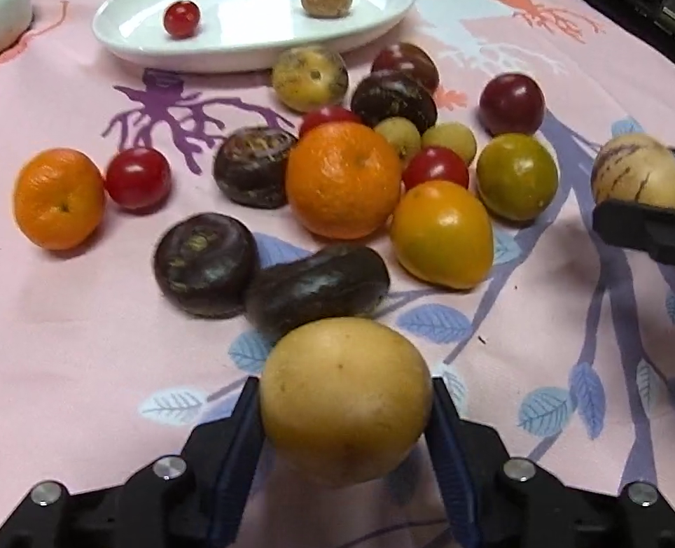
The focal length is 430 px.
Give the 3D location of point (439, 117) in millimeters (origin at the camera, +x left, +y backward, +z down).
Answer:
(-59, -233, -90)

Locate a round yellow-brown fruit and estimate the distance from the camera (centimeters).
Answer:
(347, 397), 9.6 centimeters

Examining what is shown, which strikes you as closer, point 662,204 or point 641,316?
point 662,204

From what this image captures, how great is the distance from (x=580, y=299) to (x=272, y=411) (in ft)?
0.466

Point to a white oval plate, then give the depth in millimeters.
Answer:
(260, 50), 214 millimeters

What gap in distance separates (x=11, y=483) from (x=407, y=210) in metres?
0.184

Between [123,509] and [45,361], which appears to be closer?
[123,509]

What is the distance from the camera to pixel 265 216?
18.5 centimetres

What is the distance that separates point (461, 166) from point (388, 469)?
13.2cm

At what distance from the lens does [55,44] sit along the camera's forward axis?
28.7 centimetres

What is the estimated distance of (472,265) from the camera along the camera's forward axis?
0.501ft

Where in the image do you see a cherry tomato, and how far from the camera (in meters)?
(181, 19), 0.258 meters

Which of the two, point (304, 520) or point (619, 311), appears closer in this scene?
point (304, 520)

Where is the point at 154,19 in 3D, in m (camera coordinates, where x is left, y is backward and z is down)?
(0.157, -0.297, -0.217)

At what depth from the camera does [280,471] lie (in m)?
0.125

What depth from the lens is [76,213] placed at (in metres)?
0.157

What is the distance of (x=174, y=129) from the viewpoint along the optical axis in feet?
0.687

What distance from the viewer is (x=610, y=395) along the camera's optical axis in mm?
142

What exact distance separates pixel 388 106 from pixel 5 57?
1.272ft

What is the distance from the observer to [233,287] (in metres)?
0.148
